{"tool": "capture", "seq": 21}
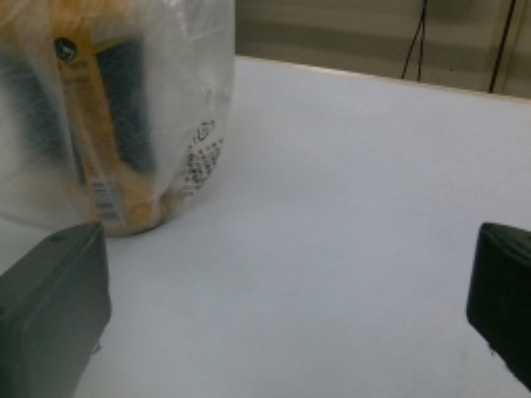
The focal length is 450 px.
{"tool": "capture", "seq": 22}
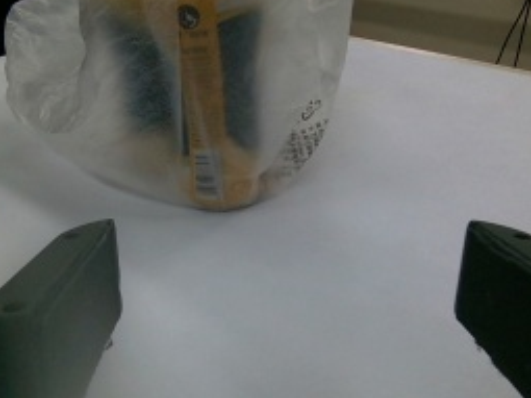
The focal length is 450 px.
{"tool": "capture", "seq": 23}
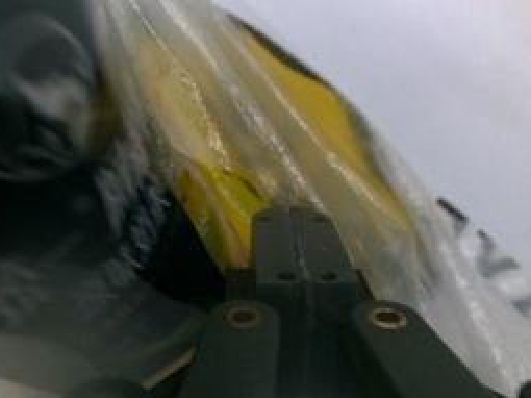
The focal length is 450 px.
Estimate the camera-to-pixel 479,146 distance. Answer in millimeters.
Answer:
142 mm
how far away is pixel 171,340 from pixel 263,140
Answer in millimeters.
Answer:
60 mm
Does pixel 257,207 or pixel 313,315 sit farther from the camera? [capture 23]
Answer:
pixel 257,207
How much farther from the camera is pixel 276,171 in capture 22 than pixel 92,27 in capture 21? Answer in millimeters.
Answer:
70 mm
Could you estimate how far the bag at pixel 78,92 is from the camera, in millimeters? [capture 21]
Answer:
225 mm
